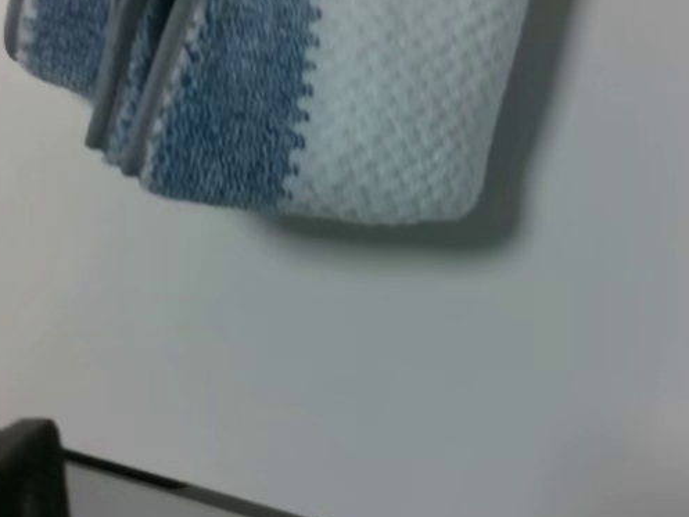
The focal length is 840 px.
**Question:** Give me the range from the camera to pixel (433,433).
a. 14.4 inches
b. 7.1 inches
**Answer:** a

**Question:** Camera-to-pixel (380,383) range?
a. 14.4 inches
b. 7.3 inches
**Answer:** a

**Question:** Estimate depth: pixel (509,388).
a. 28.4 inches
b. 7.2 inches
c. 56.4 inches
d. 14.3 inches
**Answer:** d

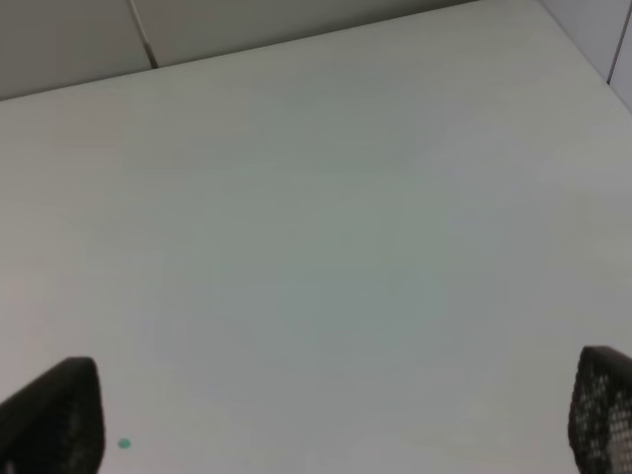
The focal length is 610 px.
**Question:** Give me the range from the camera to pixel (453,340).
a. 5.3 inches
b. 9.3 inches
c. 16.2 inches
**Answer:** c

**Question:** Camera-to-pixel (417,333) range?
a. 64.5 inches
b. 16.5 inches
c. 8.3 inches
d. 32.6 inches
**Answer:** b

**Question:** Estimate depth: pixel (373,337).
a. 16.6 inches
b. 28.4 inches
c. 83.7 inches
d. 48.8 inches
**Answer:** a

